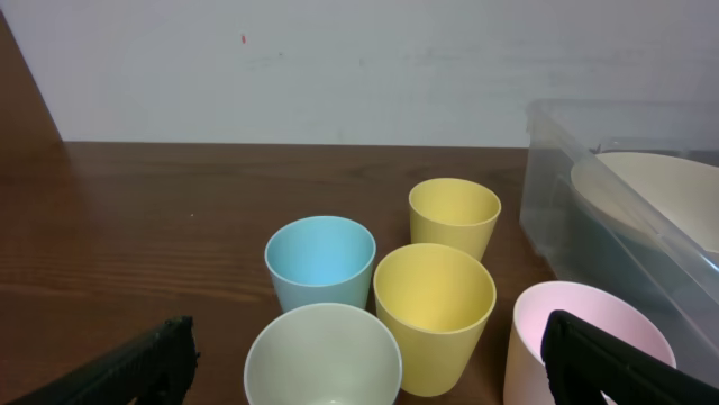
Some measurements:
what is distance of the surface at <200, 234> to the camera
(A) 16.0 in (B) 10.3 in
A
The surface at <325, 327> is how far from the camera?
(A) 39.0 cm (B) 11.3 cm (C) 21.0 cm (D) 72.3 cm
C
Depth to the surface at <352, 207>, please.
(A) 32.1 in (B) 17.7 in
B
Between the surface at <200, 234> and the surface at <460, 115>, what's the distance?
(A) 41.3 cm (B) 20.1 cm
A
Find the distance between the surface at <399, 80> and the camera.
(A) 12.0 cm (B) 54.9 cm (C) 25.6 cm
B
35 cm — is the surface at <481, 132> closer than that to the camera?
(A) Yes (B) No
B
